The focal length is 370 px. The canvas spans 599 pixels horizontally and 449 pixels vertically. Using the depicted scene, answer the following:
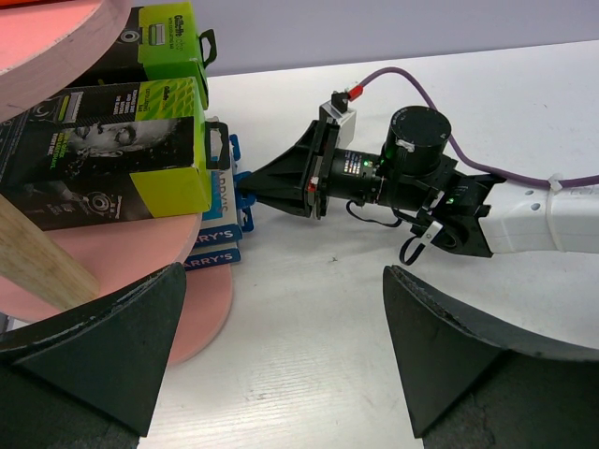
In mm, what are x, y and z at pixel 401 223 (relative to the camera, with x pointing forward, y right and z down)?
(518, 147, -8)

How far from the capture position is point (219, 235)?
1.311ft

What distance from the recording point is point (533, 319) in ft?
1.457

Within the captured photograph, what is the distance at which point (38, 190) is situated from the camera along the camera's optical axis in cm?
24.2

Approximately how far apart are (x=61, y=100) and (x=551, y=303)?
56.2cm

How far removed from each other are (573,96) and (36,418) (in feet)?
2.805

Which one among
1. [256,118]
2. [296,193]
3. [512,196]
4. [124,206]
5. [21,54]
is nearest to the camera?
[21,54]

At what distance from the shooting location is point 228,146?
0.300 m

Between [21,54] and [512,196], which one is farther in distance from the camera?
[512,196]

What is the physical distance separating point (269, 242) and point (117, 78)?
0.880 ft

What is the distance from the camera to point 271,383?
15.99 inches

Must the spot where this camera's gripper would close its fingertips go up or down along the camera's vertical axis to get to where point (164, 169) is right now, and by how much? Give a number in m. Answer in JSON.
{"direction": "up", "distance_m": 0.056}

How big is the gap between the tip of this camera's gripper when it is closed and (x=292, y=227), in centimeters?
36.4

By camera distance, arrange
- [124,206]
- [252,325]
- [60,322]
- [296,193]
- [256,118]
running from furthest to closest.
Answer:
[256,118] → [252,325] → [296,193] → [124,206] → [60,322]

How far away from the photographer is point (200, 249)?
417 mm

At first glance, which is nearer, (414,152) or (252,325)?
(414,152)

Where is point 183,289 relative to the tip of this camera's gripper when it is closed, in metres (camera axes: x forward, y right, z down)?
(-0.004, -0.040, 0.007)

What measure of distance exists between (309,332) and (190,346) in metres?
0.136

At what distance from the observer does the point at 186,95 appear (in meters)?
0.283

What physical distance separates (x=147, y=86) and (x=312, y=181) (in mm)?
177

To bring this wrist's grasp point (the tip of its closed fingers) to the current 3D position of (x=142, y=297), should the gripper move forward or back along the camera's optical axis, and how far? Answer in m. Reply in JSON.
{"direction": "back", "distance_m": 0.042}

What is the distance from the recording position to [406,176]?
1.217 ft

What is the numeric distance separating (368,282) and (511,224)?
18.8cm

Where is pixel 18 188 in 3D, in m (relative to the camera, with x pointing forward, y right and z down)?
(0.238, -0.183, -0.026)

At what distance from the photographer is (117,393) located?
93mm

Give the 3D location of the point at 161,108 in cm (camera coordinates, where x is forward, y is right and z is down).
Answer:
(27.4, -10.2, -9.0)

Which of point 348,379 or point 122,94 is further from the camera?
point 348,379
